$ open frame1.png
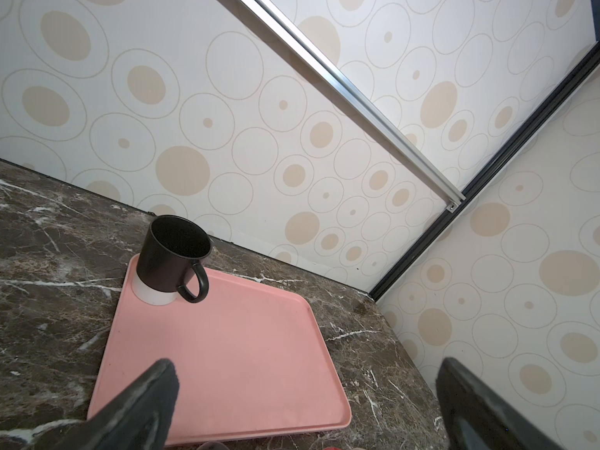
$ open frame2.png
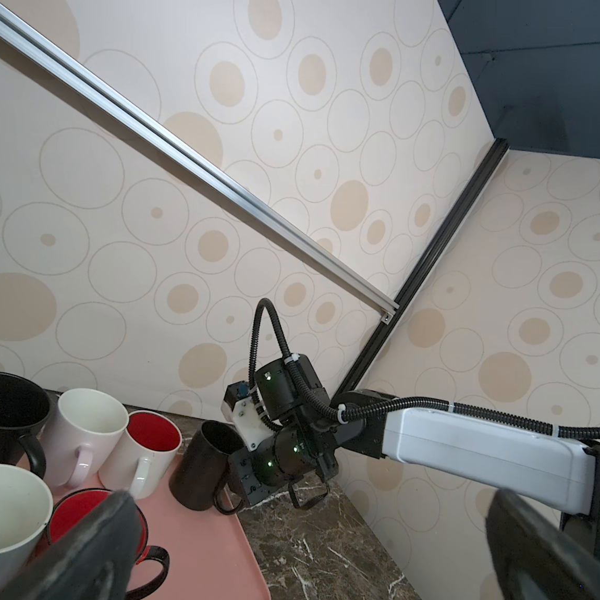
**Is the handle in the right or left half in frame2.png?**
left

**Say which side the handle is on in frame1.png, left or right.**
left

